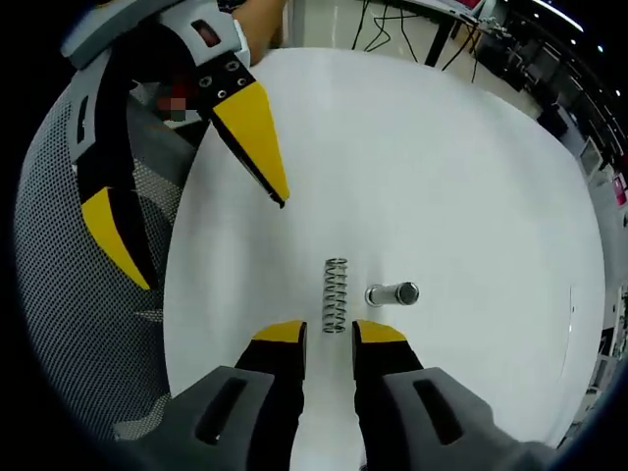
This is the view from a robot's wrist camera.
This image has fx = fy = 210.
The actual distance between the surface at x=252, y=289 and the surface at x=358, y=88 is close to 26 centimeters.
The surface at x=323, y=283 has a depth from the camera of 14 centimeters.
The depth of the surface at x=202, y=268 is 15 centimeters.
The surface at x=358, y=88 is at a depth of 22 centimeters.
The camera sees the surface at x=478, y=202 at a depth of 17 centimeters.
